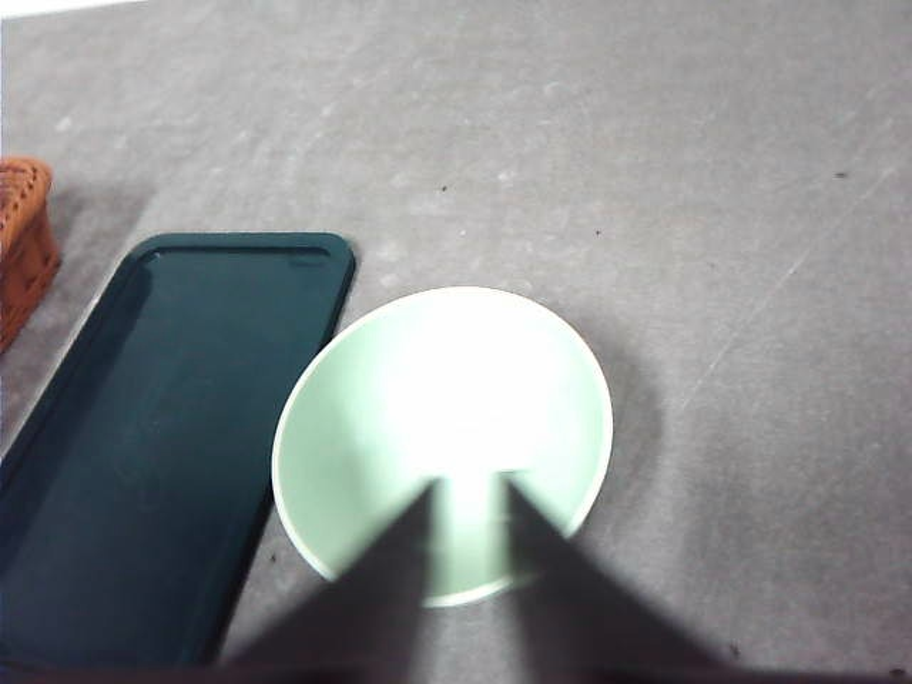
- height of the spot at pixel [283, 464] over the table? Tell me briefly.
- It's 5.1 cm up.
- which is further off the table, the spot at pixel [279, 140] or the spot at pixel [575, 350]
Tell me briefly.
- It's the spot at pixel [575, 350].
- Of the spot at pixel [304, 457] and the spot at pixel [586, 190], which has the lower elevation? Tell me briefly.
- The spot at pixel [586, 190] is lower.
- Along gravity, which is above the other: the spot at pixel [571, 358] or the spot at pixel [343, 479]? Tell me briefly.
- It's the spot at pixel [571, 358].
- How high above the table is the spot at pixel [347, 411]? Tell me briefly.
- It's 2.8 cm up.
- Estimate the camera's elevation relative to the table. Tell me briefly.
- It's 27.4 cm up.
